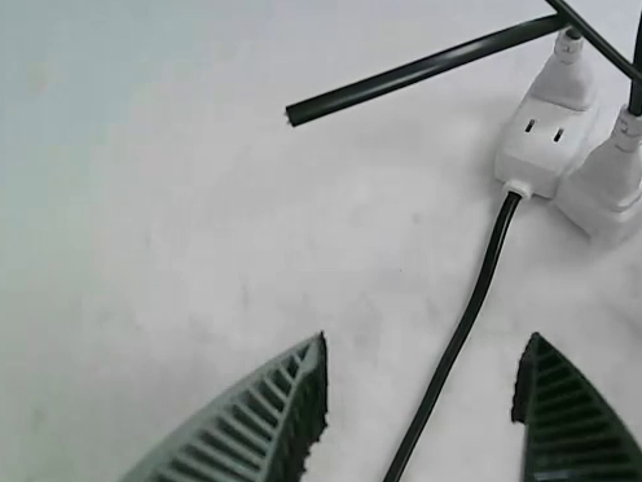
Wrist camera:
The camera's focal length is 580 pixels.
Q1. Tell me how far into the scene the plug located at (544, 137) sits, measured from the camera. Give it in centimetres.
A1. 24.3 cm.

Q2. 5 cm wide hole, the plug located at (544, 137) pass or not
A2. Yes.

